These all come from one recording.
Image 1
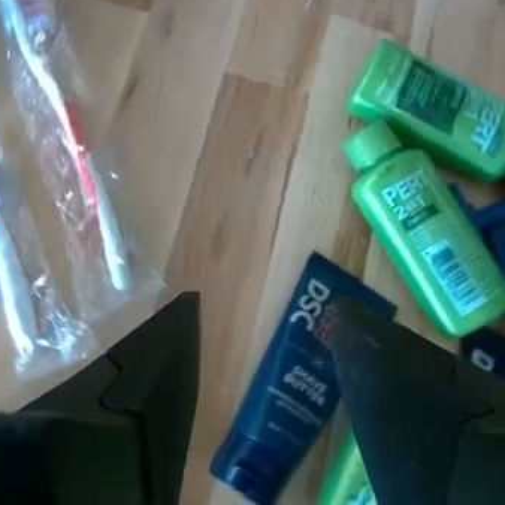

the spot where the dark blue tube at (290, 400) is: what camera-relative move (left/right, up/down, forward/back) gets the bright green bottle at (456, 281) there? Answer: Left: 70 mm, down: 44 mm, back: 14 mm.
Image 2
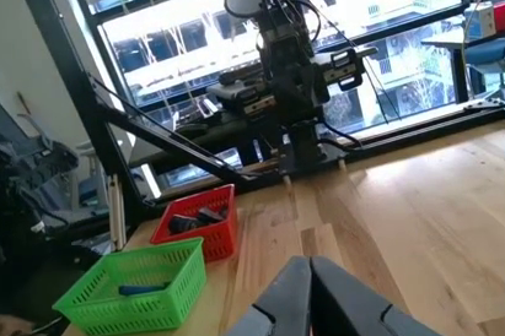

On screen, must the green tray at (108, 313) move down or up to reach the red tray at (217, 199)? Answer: Up.
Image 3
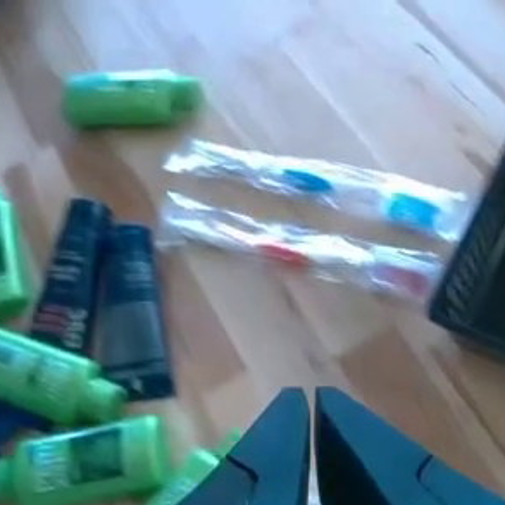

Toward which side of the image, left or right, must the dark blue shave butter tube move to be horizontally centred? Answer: Right.
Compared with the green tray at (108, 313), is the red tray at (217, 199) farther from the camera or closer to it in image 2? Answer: Farther.
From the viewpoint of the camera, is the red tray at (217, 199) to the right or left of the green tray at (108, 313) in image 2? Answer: Right.
